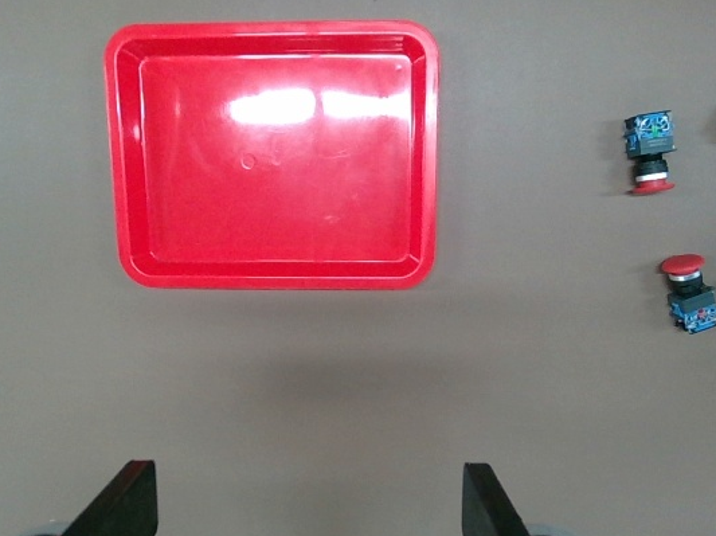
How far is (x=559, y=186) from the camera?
0.556 metres

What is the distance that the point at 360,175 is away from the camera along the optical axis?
553 millimetres

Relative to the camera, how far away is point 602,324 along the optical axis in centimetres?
58.0

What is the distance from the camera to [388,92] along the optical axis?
0.539 metres

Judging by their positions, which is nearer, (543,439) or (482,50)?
(482,50)

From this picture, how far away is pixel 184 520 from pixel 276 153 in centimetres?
45.6

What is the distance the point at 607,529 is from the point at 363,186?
50.1 cm

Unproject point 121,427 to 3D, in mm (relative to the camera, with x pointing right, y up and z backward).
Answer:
(-282, -191, -606)

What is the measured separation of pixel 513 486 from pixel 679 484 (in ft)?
0.630

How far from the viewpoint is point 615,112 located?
0.543 metres

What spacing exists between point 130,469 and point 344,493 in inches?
20.73

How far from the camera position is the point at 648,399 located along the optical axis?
594mm

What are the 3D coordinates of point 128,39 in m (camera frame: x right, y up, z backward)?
(-0.227, 0.226, -0.508)

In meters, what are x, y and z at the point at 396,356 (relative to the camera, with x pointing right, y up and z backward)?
(0.043, -0.100, -0.588)

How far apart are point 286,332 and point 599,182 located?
37.4cm

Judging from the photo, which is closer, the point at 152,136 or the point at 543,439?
the point at 152,136

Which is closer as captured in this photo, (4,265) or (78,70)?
(78,70)

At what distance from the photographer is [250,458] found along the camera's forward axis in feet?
2.005

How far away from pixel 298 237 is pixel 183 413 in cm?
25.1

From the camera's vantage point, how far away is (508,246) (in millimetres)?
567

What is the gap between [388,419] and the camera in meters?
0.601
